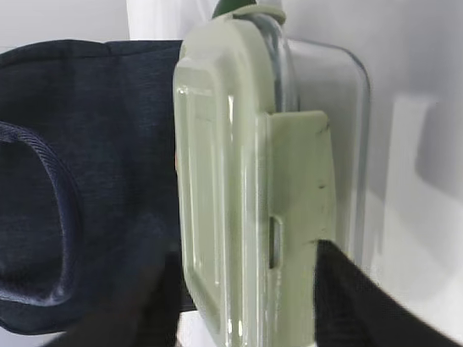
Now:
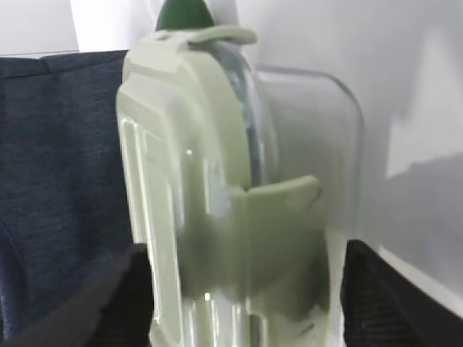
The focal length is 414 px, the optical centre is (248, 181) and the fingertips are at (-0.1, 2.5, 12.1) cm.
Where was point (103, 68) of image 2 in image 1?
[156, 54]
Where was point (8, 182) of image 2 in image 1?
[72, 145]
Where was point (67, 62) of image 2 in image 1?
[126, 47]
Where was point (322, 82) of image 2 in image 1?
[338, 53]
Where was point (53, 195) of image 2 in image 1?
[108, 158]
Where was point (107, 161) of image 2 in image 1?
[154, 133]
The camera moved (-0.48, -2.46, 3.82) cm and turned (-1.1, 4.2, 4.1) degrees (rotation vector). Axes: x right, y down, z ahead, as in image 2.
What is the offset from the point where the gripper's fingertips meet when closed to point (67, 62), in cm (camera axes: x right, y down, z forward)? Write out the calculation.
Same point in image 1: (126, 47)
Lens distortion: small
Without the rotation = (126, 47) rotated by (1.1, -4.2, -4.1) degrees = (81, 45)
Parallax in y = 45 - 62 = -17 px
Pixels from centre = 45 - 181 = -136 px
Depth = (focal length * move down - pixels from centre * move ahead) / parallax = (414 * (-2.46) - (-136) * 3.82) / (-17) = (-1018.44 - (-519.52)) / (-17) = -498.92 / (-17) = 29.3 cm
Right of the camera ~ -12.7 cm
Down from the camera ~ -8.4 cm
Offset = (right, down, depth) - fingertips = (-12.7, -8.4, 29.3) - (-0.1, 2.5, 12.1) = (-12.6, -10.9, 17.2) cm
Would closing now pinch that exact spot? no
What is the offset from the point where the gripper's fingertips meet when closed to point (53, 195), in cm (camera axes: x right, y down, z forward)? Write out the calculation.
Same point in image 1: (108, 158)
Lens distortion: small
Without the rotation = (108, 158) rotated by (1.1, -4.2, -4.1) degrees = (71, 161)
Parallax in y = 161 - 195 = -34 px
Pixels from centre = 161 - 181 = -20 px
Depth = (focal length * move down - pixels from centre * move ahead) / parallax = (414 * (-2.46) - (-20) * 3.82) / (-34) = (-1018.44 - (-76.4)) / (-34) = -942.04 / (-34) = 27.7 cm
Right of the camera ~ -12.9 cm
Down from the camera ~ 0.9 cm
Offset = (right, down, depth) - fingertips = (-12.9, 0.9, 27.7) - (-0.1, 2.5, 12.1) = (-12.8, -1.6, 15.6) cm
Would closing now pinch that exact spot? no
